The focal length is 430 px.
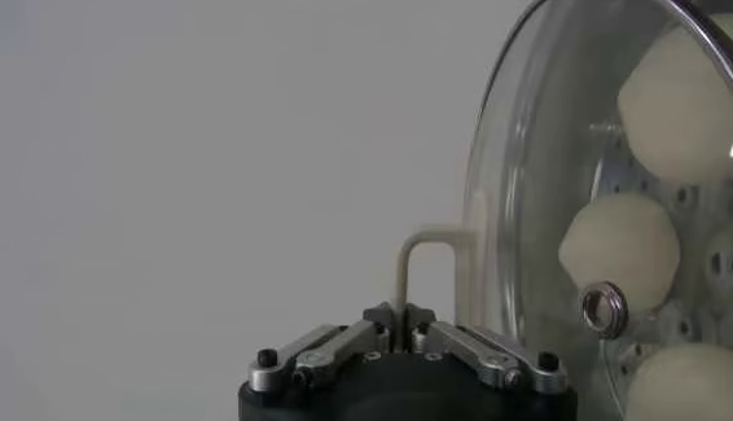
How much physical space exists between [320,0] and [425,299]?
0.364m

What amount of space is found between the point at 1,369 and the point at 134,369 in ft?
0.516

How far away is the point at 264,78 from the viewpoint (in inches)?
19.11

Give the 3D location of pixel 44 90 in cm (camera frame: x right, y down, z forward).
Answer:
(-36.4, -13.6, 48.3)

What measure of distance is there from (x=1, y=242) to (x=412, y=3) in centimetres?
55.3

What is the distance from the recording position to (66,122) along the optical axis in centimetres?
48.5

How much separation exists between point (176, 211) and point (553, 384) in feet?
1.475

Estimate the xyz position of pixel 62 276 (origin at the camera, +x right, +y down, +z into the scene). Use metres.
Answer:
(-0.353, 0.077, 0.495)

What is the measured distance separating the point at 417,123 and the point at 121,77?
341 mm

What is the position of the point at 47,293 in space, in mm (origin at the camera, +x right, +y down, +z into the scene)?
(-372, 96, 496)

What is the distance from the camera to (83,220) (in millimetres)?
493

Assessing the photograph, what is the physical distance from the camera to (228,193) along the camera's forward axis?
48.7 centimetres

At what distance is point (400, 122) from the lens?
0.491 m

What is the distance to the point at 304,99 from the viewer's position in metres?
0.487

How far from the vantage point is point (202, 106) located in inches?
19.08

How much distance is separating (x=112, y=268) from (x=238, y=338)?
6.62 inches

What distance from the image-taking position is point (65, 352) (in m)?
0.496

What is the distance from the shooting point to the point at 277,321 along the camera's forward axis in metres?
0.489
